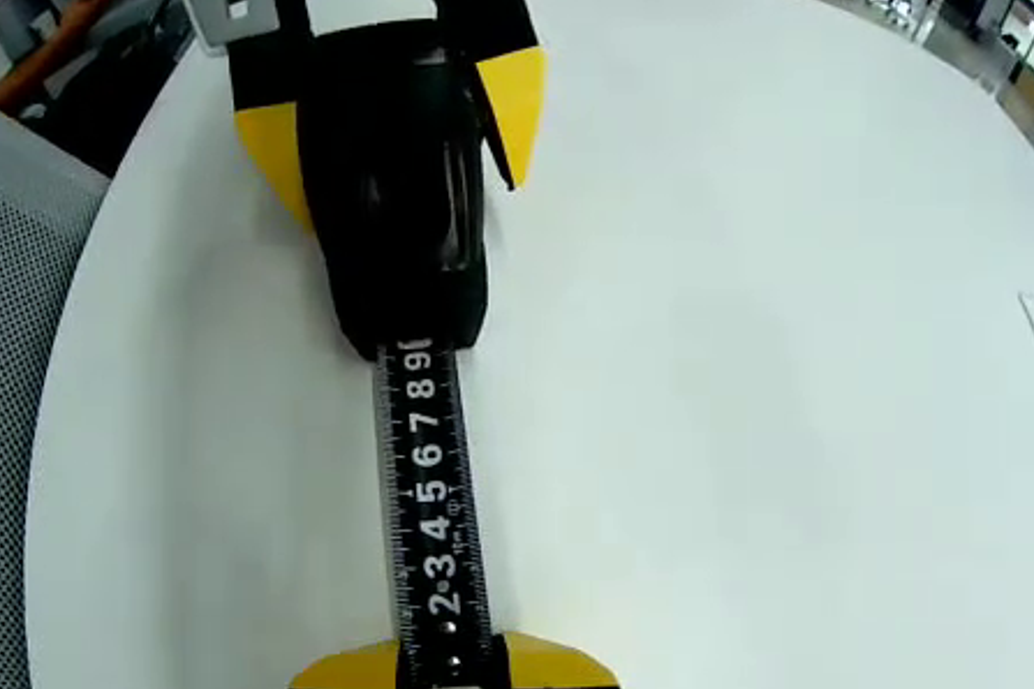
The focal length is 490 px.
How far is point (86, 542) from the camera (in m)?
0.14
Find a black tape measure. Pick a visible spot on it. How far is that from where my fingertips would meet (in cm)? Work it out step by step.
Where the fingertips would meet: at (472, 635), depth ≈ 12.5 cm
Black tape measure: at (433, 535), depth ≈ 12.5 cm
Ahead = object depth - fingertip depth = 12.5 - 12.5 = 0.0 cm
Right of the fingertips ≈ -1.0 cm
Down from the fingertips ≈ -2.9 cm
Distance = sqrt(ahead^2 + right^2 + down^2) = sqrt(0.0^2 + (-1.0)^2 + (-2.9)^2) = 3.1 cm
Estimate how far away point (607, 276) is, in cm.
16.3
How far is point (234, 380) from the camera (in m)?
0.16
